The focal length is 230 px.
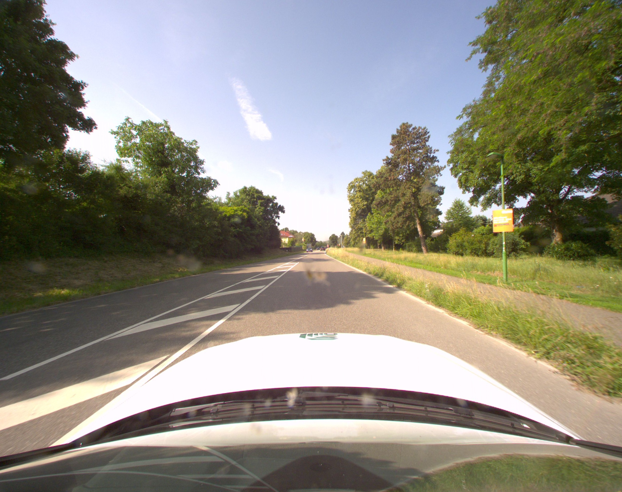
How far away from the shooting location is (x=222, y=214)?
985 inches

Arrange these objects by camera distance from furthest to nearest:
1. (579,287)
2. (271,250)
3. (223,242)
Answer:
(271,250)
(223,242)
(579,287)

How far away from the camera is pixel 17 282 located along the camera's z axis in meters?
9.13

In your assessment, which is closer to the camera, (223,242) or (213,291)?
(213,291)

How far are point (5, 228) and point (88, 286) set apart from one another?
438cm

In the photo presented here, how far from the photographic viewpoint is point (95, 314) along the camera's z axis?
5802mm

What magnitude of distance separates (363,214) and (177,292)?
4909 centimetres

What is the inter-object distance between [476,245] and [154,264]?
26.0 metres

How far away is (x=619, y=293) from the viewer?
250 inches

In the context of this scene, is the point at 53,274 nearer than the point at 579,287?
No

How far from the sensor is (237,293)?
7.88 meters

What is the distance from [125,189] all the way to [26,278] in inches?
338

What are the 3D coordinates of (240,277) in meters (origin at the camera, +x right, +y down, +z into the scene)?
(-3.99, 1.71, 12.37)

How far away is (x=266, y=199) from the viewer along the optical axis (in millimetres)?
46225

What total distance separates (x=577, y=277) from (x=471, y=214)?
3481 cm

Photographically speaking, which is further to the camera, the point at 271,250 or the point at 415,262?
the point at 271,250

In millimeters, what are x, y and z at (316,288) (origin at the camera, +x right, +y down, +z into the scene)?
(44, 1577, 8517)

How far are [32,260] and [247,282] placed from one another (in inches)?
402

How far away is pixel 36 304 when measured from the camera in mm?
7062

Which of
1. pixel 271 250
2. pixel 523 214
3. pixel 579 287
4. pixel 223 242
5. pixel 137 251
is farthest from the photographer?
pixel 271 250

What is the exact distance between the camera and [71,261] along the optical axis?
12.1 m

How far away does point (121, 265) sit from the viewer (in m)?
14.1

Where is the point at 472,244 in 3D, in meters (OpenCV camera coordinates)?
(14.58, -0.03, 21.63)
